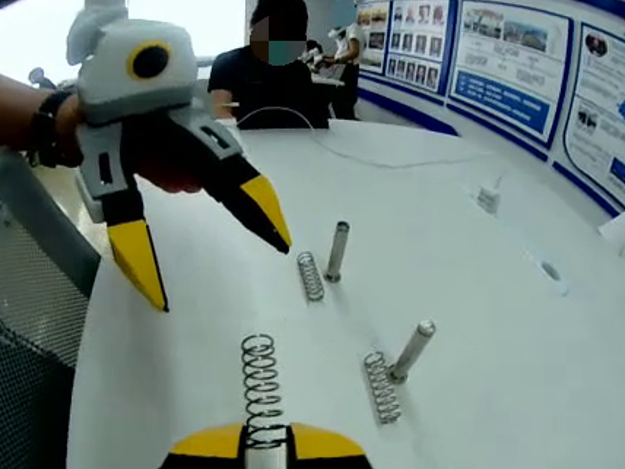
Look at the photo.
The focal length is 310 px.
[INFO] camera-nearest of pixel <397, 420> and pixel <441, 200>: Pixel <397, 420>
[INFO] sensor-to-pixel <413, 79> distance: 2996 mm
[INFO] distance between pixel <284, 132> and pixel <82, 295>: 556 mm
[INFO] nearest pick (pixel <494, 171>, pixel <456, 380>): Pixel <456, 380>
